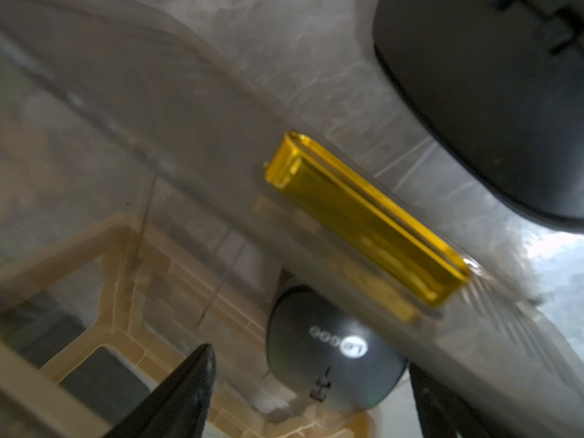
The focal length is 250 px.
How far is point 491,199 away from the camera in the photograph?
87mm

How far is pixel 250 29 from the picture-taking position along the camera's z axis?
9.9 cm

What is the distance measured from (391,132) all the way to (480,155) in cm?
3.6

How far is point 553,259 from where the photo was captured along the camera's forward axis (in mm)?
86

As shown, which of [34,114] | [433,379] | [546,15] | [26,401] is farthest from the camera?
[34,114]

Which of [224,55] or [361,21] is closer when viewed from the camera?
[361,21]

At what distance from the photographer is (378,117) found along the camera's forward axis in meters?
0.092

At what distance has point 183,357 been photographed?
0.250m

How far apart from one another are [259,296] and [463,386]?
4.63 inches

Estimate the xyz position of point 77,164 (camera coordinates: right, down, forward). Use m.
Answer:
(-0.153, -0.037, 0.190)

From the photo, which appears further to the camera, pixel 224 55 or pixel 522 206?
pixel 224 55

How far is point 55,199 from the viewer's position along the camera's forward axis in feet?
0.741

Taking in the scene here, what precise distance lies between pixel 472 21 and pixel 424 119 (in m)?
0.022

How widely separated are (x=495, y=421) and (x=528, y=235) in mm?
63

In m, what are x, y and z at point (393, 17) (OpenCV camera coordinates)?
(0.028, -0.052, 0.066)

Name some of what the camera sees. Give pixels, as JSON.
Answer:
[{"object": "gold handle", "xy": [368, 219]}]

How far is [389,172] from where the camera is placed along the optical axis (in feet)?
0.324

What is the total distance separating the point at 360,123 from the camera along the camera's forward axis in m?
0.096
